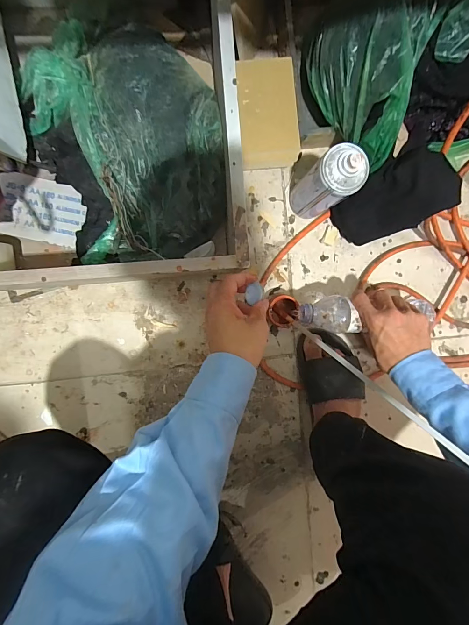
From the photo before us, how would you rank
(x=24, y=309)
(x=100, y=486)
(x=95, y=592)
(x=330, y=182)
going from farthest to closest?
(x=24, y=309) → (x=330, y=182) → (x=100, y=486) → (x=95, y=592)

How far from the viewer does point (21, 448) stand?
0.29 m

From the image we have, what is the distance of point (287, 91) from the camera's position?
0.49 m

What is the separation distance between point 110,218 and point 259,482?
53.7 cm

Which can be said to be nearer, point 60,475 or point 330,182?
point 60,475

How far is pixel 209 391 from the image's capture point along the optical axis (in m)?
0.32

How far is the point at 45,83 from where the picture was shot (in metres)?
0.48

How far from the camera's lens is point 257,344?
0.36 m

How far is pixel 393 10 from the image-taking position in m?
0.40

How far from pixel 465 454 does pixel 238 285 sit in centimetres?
31.7

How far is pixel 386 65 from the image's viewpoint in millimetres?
402

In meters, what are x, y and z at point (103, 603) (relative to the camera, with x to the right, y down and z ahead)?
(-0.091, 0.202, 0.225)

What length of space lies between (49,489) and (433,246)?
68.3 centimetres

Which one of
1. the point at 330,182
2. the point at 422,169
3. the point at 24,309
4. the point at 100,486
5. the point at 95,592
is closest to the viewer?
the point at 95,592

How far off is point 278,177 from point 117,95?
0.27 meters

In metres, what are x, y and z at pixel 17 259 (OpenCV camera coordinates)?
(-0.344, -0.084, 0.515)

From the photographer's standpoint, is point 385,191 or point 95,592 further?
point 385,191

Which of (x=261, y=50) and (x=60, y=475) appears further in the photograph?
(x=261, y=50)

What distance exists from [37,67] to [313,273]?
526 mm

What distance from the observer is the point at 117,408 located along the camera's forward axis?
1.872ft

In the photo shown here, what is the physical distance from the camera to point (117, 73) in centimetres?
44.8

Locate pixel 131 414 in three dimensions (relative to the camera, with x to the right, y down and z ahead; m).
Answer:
(-0.181, 0.179, 0.573)
